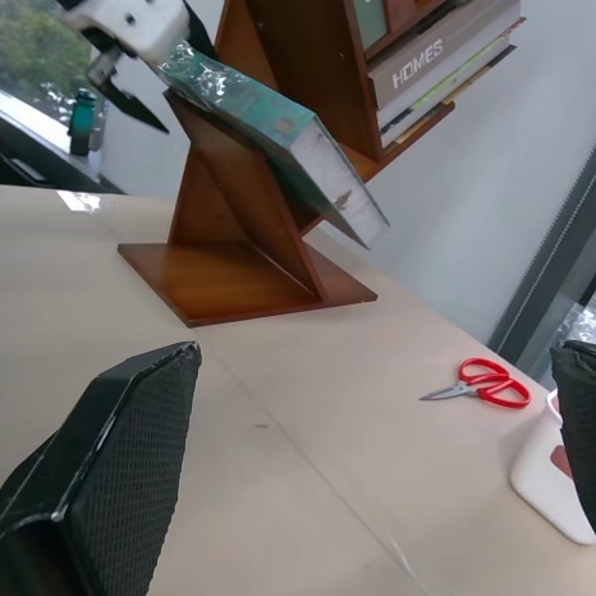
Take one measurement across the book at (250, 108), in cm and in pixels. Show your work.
Actual span ≈ 21.8 cm
Edges: (180, 44), (381, 229)
Span in the image = sqrt((381 - 180)^2 + (229 - 44)^2) = 273 px
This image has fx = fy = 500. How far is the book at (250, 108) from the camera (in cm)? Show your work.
Distance from the camera = focal length * actual span / span in the image = 500 * 21.8 / 273 = 39.9 cm
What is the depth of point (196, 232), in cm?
60.5
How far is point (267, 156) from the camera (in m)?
0.437
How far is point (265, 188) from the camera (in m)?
0.466
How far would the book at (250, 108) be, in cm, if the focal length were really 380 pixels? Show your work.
Distance from the camera = focal length * actual span / span in the image = 380 * 21.8 / 273 = 30.3 cm
